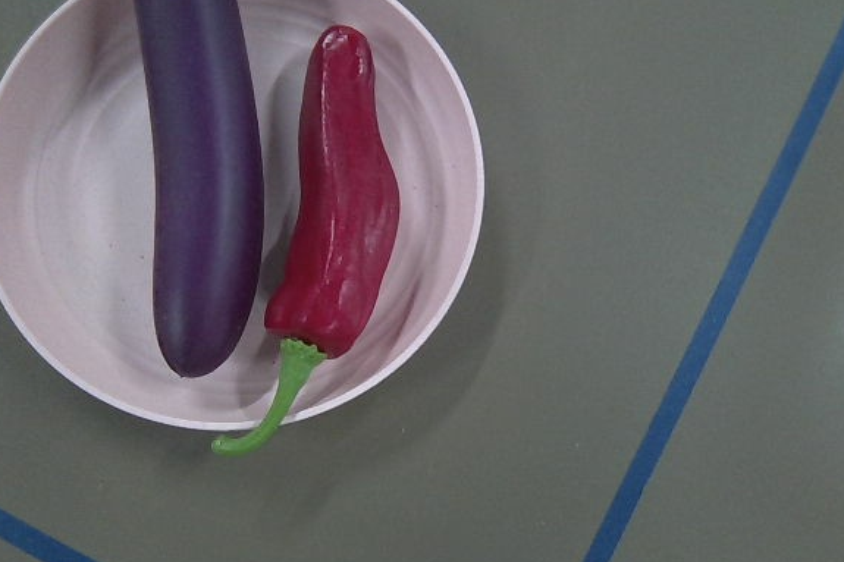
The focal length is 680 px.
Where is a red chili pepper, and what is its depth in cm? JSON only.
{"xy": [341, 203], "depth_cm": 25.9}
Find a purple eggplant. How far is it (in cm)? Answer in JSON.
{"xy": [198, 173], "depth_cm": 24.9}
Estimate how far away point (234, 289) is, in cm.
25.5
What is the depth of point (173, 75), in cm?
24.8
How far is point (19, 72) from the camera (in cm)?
27.0
